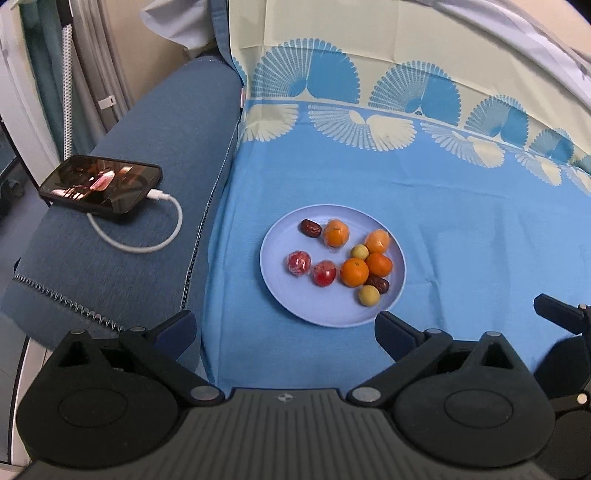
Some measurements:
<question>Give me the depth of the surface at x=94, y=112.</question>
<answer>60 centimeters</answer>
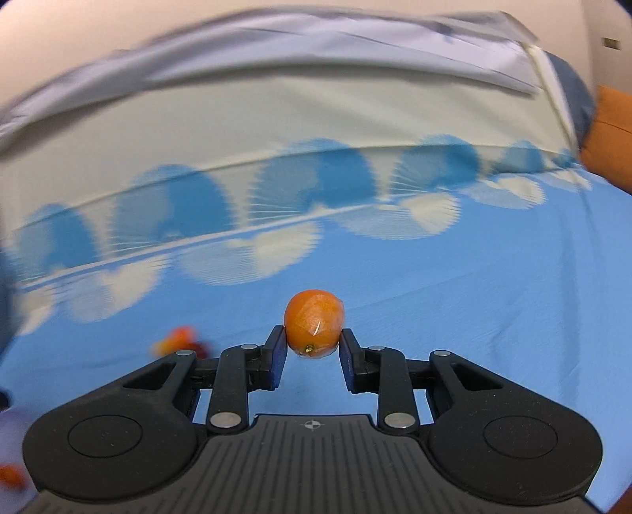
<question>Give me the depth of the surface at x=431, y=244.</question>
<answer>46 centimeters</answer>
